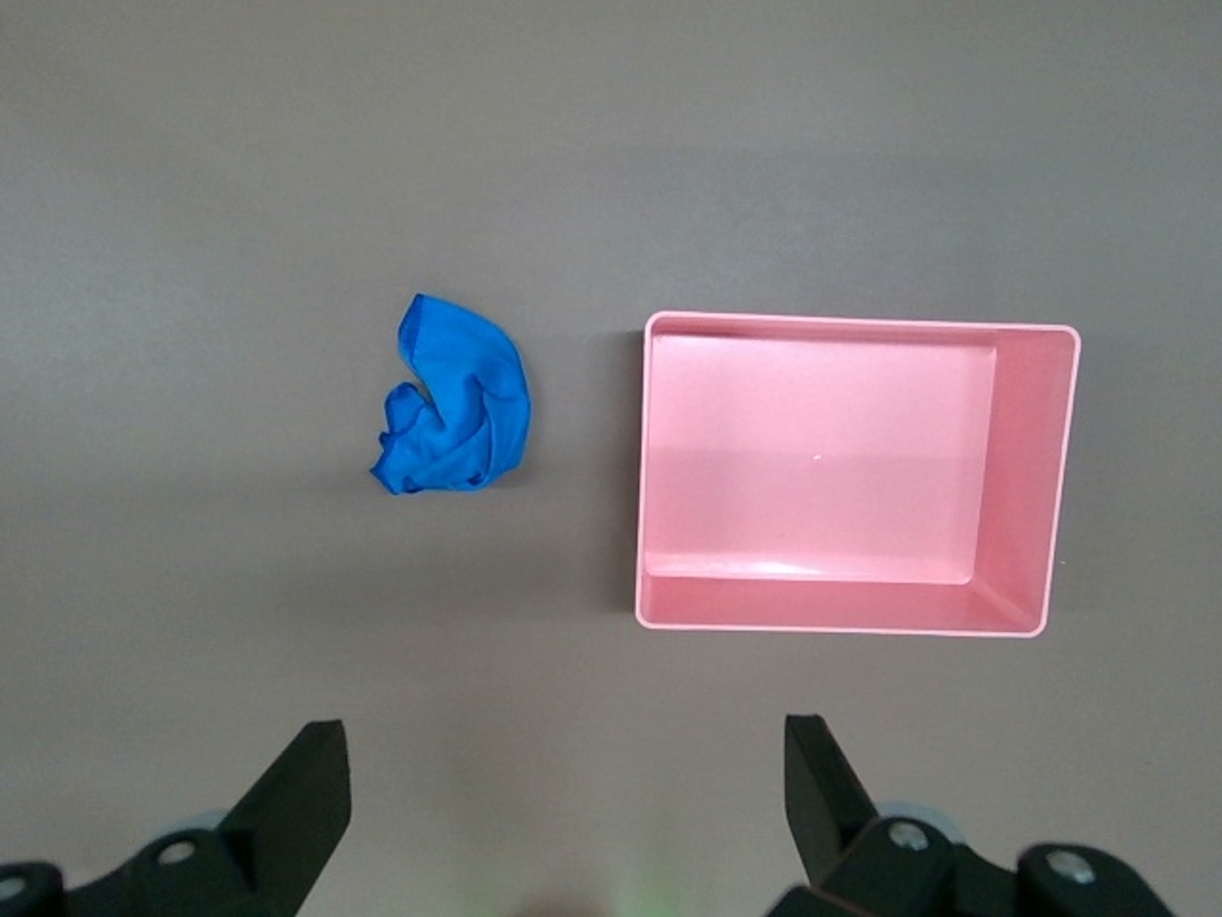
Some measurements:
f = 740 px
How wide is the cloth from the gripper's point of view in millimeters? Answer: Approximately 122 mm.
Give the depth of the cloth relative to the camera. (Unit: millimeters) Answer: Somewhere near 605 mm.
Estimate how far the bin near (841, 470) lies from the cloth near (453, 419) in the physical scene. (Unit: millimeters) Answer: Around 338 mm, point to point.
